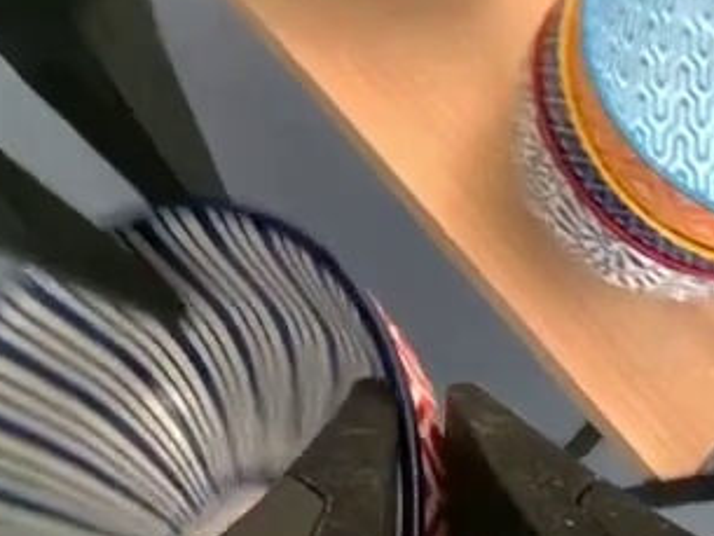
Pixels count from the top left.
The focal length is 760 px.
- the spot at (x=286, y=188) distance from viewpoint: 456 millimetres
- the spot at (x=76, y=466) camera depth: 163 millimetres
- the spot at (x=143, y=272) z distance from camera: 163 millimetres
